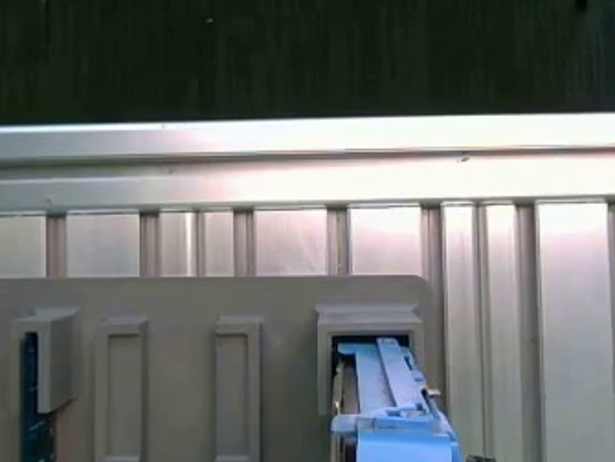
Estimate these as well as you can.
Q: Where along the depth axis is the spot at pixel column 386, row 198, counting from the camera in m? Tell me briefly.
A: 0.307 metres or so.
Q: At what distance from the camera does the spot at pixel column 575, row 79 appear in m? Tell me briefly.
A: 1.093 metres, roughly.
Q: Let me know the depth of the spot at pixel column 322, row 98. [m] Tell me briefly.
A: I'd estimate 1.102 metres.
Q: What's the distance to the spot at pixel column 544, row 15 from the camera position in m? Tell me briefly.
A: It's about 1.095 metres away.
Q: Camera distance of the spot at pixel column 564, row 286 in m? Tell me briefly.
A: Its depth is about 0.303 metres.
Q: Using depth, how far is the spot at pixel column 386, row 198 from the spot at pixel column 564, row 286 in m? Tell me briefly.
A: Roughly 0.084 metres in a straight line.
Q: Report the depth value at the spot at pixel column 120, row 446. [m] Tell me briefly.
A: That's 0.295 metres.
Q: Give me the direct distance from the spot at pixel column 120, row 446 to the spot at pixel column 79, row 336. [m] Tell me briefly.
A: roughly 0.047 metres
